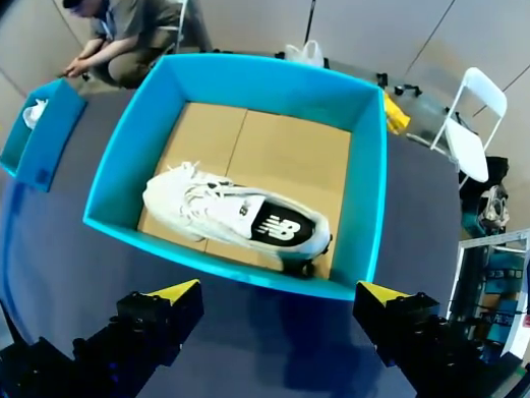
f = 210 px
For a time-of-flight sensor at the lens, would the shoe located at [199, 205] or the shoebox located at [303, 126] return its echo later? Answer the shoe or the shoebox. the shoebox
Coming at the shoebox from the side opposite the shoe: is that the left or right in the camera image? right
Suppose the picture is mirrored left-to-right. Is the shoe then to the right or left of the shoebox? right
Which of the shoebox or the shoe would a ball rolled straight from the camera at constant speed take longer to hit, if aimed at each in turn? the shoebox
